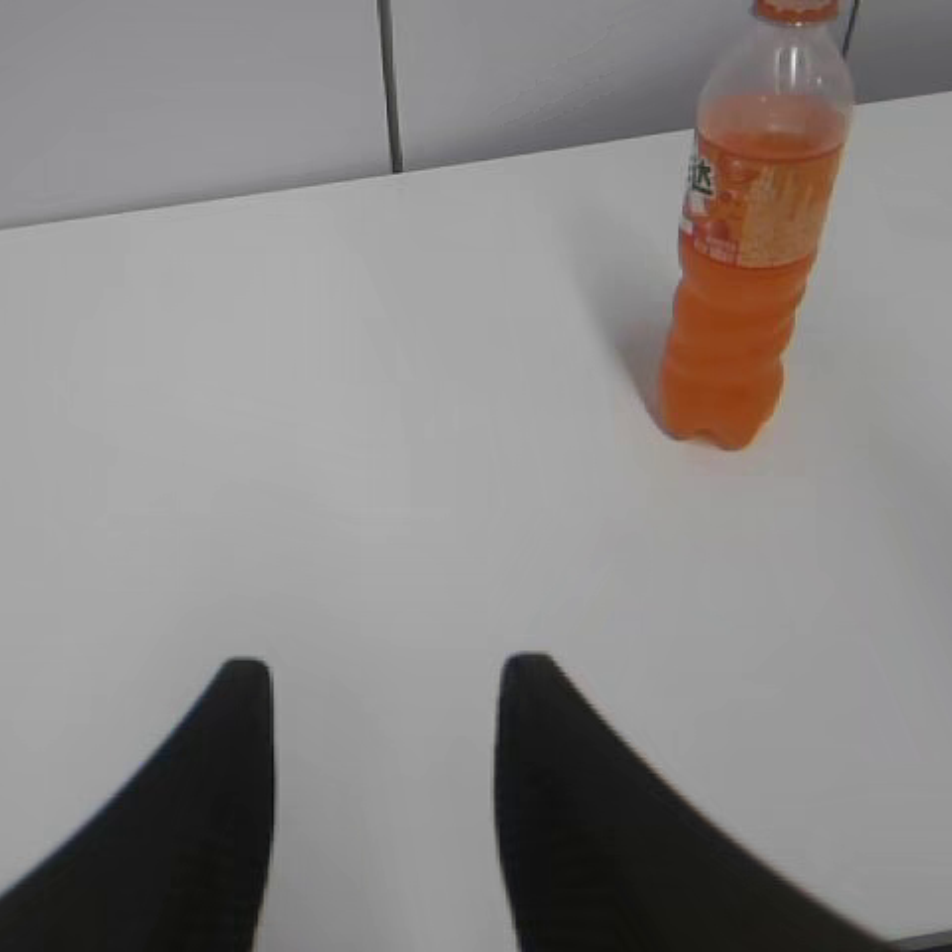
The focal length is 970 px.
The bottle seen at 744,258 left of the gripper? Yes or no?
No.
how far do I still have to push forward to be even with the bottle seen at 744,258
33.0 cm.
